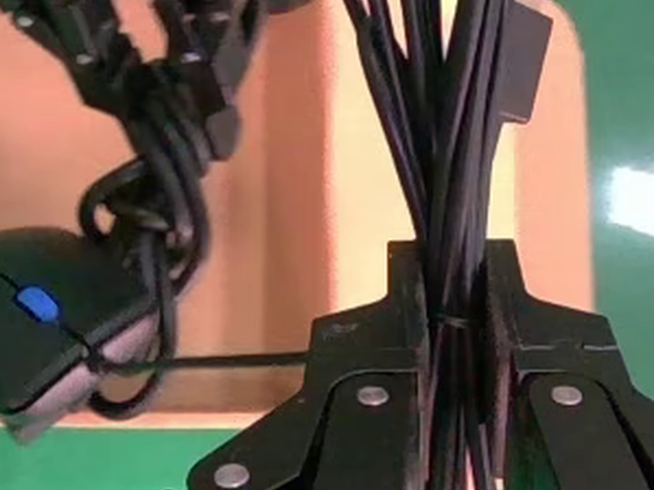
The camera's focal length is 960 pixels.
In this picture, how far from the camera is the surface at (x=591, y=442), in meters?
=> 0.102 meters
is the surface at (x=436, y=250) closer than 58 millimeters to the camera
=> nope
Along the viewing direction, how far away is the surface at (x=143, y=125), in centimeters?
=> 30.7 centimeters
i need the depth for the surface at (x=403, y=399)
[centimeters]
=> 11.2 centimeters
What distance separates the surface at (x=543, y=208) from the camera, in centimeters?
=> 58.9 centimeters
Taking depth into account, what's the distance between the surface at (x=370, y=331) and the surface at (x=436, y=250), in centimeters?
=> 1.9 centimeters
